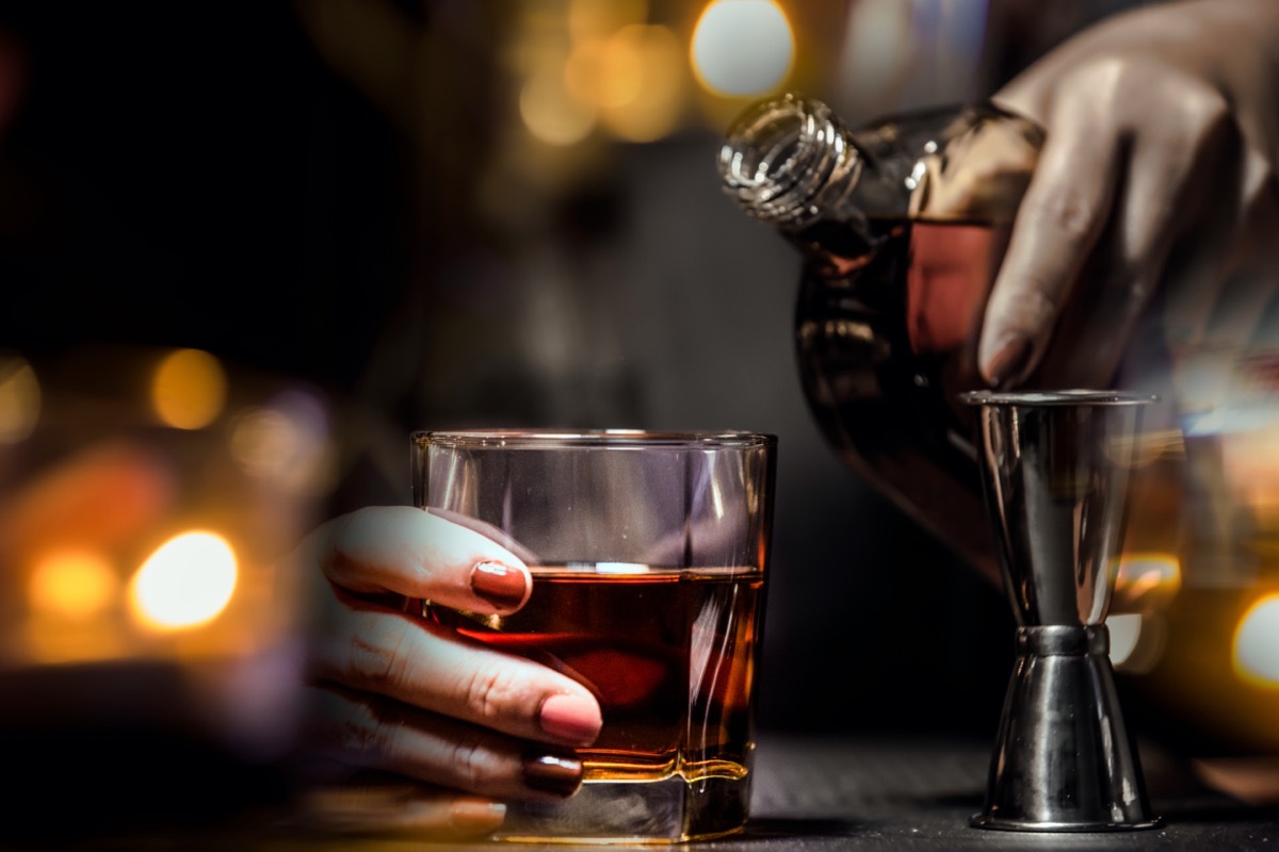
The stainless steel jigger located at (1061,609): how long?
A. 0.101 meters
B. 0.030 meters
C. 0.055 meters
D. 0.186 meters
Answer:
A.
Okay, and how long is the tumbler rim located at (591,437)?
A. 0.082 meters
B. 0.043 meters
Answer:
A.
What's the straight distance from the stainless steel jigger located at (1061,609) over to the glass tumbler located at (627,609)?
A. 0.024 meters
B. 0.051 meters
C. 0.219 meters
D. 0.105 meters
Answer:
D.
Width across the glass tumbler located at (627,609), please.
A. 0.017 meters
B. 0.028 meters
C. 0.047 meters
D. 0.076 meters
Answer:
D.
